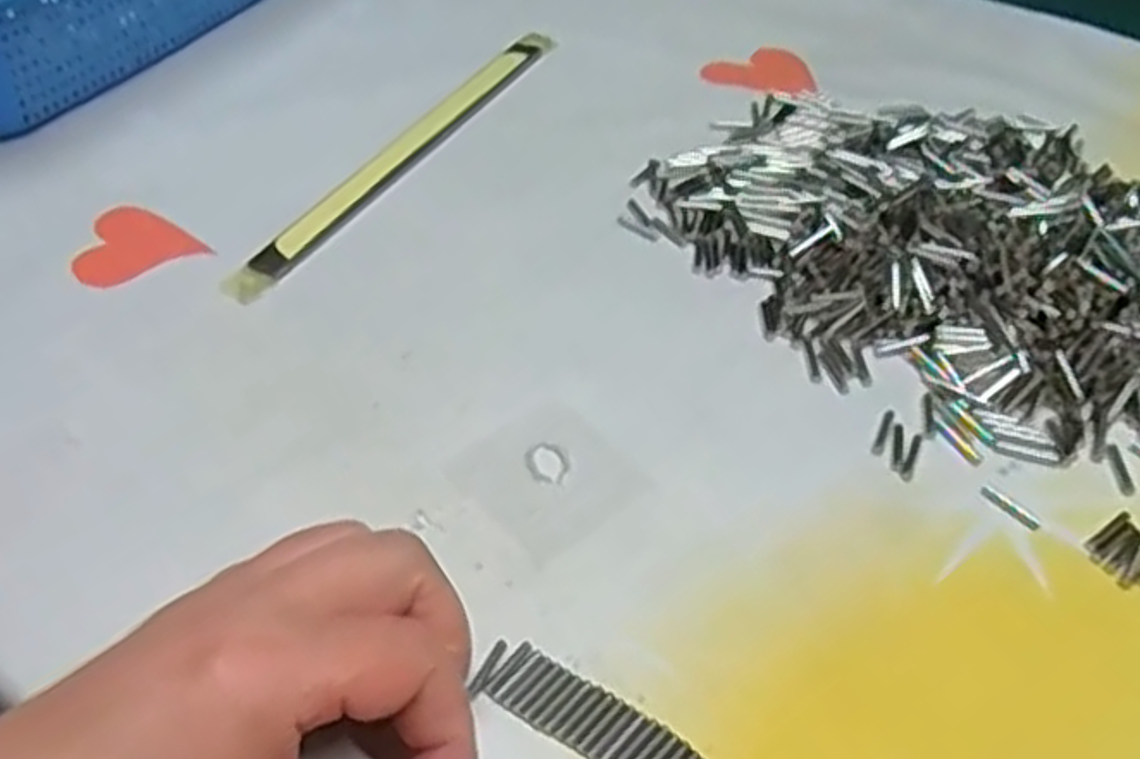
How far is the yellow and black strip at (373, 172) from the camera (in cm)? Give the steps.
Edges: (233, 295), (542, 34)
True span ~ 15.9 cm
Span in the image = sqrt((542 - 233)**2 + (295 - 34)**2) = 404 px
Focal length ~ 1110 px
Depth = focal length * true span / span in the image = 1110 * 15.9 / 404 = 43.7 cm
